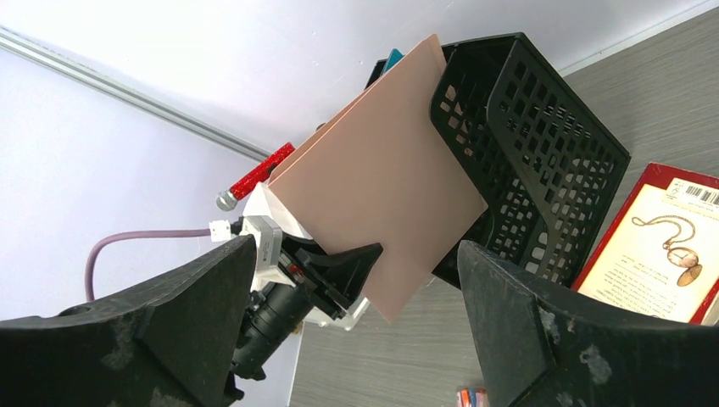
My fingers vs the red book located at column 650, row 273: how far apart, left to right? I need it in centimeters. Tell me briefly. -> Approximately 31.7 centimetres right.
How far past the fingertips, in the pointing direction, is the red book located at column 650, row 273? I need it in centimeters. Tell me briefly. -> Roughly 11.2 centimetres ahead of the tips.
